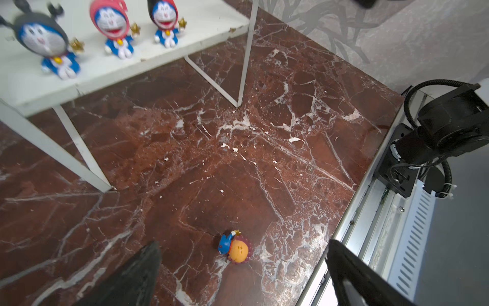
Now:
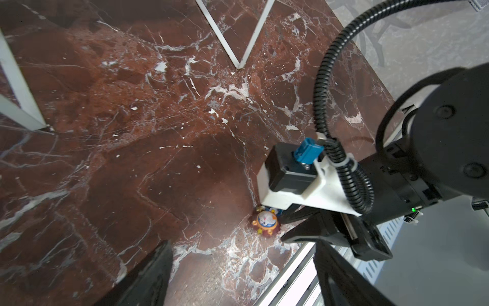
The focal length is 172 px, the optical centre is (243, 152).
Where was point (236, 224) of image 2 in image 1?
[263, 232]
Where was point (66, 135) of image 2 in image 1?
[124, 190]
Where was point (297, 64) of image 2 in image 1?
[286, 87]
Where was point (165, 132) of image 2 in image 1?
[191, 171]
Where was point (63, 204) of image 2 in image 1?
[129, 241]
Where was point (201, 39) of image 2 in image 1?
[204, 95]
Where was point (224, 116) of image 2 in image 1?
[234, 146]
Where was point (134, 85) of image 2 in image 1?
[163, 142]
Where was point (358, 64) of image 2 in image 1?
[342, 69]
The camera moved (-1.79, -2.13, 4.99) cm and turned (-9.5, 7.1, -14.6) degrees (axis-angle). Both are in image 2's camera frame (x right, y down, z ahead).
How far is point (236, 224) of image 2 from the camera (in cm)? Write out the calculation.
Match in image 1: (263, 232)
Lens distortion: small, but non-square pixels can throw off triangulation
Estimated depth ≈ 23.9 cm
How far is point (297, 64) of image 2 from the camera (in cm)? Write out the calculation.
Match in image 1: (286, 87)
Lens distortion: small, but non-square pixels can throw off triangulation
Estimated depth ≈ 39.2 cm
